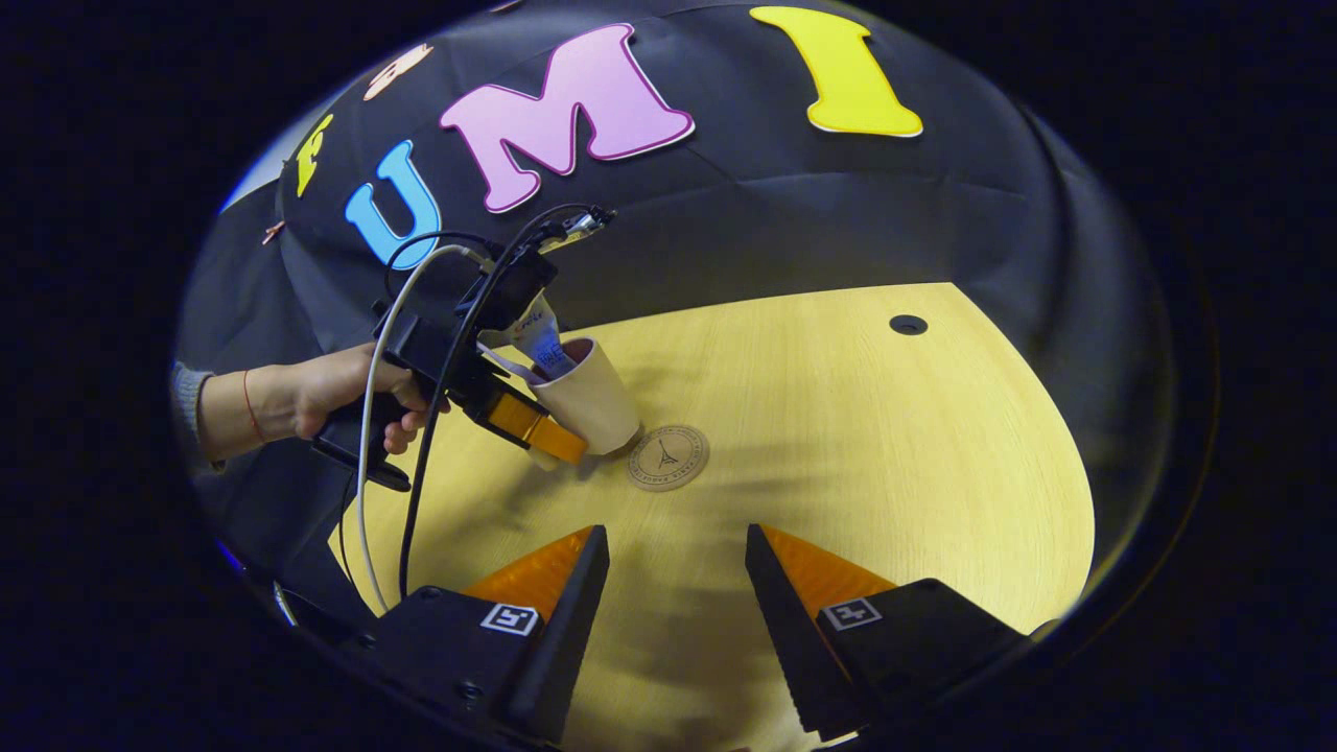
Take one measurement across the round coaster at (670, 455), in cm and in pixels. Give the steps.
Actual span ≈ 8.7 cm
Edges: (628, 473), (708, 442)
Span in pixels = √((708 - 628)² + (473 - 442)²) = 86 px
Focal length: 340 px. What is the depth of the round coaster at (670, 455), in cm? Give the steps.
Depth = focal length × actual span / span in pixels = 340 × 8.7 / 86 = 34.4 cm
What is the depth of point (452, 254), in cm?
52.2
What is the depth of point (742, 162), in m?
0.354
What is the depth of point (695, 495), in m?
0.279
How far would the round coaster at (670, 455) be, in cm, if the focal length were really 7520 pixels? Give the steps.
Depth = focal length × actual span / span in pixels = 7520 × 8.7 / 86 = 760.7 cm
